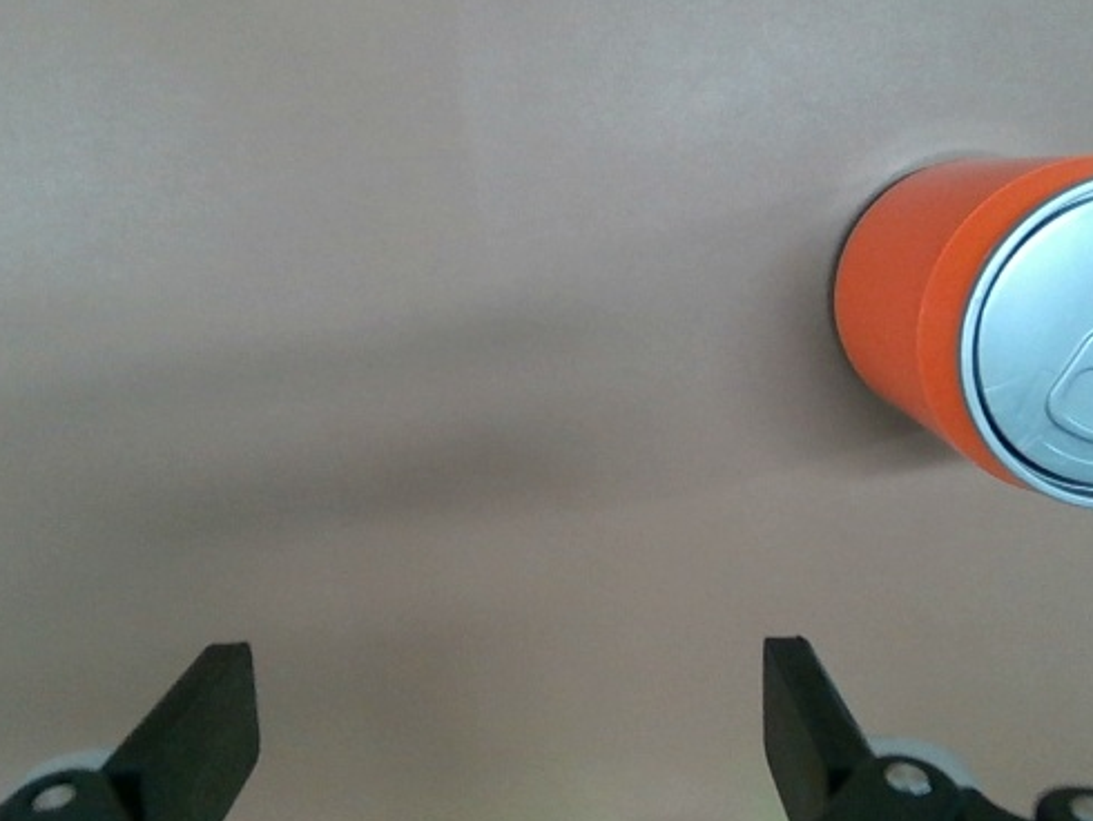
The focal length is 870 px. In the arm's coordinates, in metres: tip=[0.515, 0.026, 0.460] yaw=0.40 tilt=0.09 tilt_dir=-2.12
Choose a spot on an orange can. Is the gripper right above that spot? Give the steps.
Orange can: at (1065, 313)
Where the gripper would land: (592, 313)
Offset right in the image ≈ 0.234 m
Offset up in the image ≈ 0.026 m
Image right, in the arm's axes = (cos(yaw), sin(yaw)) = (cos(0.40), sin(0.40)) = (0.921, 0.389)
Image up, in the arm's axes = (-sin(yaw), cos(yaw)) = (-0.389, 0.921)
Move = offset right * image right + offset up * image up = 0.234 * (0.921, 0.389) + 0.026 * (-0.389, 0.921) = (0.205, 0.115) m
Target = tip + move = (0.515, 0.026) + (0.205, 0.115) = (0.720, 0.141) m
Distance to move = sqrt(0.205^2 + 0.115^2) = 0.235 m
Lined up (within 0.02 m)? 0.235 >= 0.02, so no
